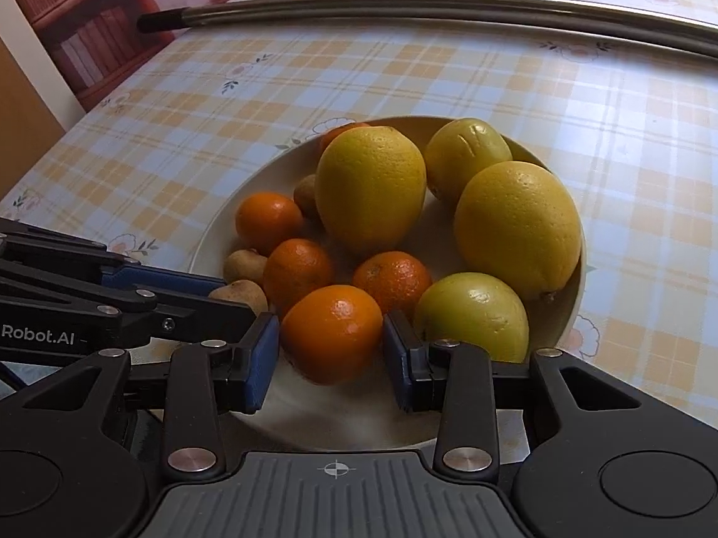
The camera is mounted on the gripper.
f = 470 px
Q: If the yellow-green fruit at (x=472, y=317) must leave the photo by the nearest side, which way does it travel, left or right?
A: right
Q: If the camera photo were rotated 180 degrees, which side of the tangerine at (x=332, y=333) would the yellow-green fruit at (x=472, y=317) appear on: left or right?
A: left
